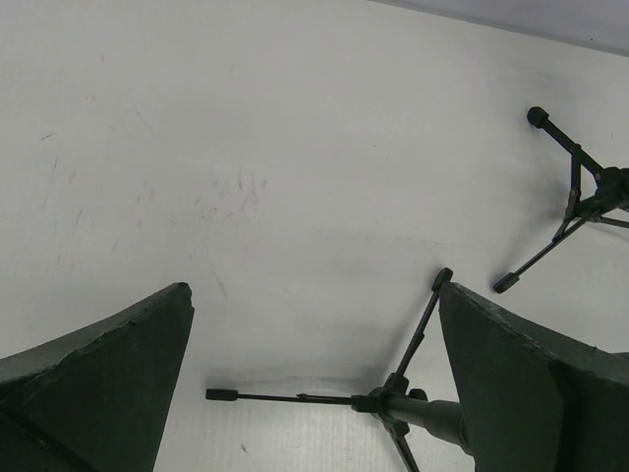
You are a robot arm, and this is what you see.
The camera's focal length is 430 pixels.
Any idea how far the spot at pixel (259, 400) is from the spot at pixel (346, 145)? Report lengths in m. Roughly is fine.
Straight line: 0.23 metres.
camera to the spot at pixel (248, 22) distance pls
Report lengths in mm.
419 millimetres or so.
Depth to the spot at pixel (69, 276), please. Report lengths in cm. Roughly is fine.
Approximately 33 centimetres.
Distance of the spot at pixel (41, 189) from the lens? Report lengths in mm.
346 millimetres or so.
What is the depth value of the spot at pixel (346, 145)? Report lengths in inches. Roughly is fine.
Looks like 15 inches.
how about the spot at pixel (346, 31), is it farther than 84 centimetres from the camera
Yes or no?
no
